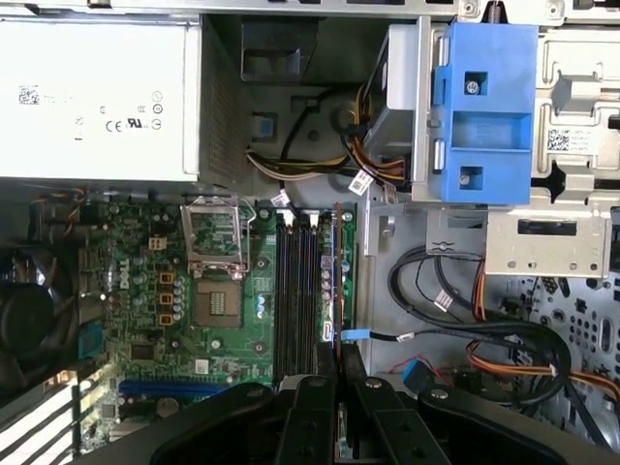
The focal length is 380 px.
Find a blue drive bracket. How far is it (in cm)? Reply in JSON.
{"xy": [485, 86], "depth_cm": 17.6}
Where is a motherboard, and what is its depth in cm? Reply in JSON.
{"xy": [223, 293], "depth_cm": 33.8}
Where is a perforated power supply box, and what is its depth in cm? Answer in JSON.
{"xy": [110, 97], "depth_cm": 18.9}
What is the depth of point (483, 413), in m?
0.10
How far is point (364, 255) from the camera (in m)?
0.34
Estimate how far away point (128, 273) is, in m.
0.34
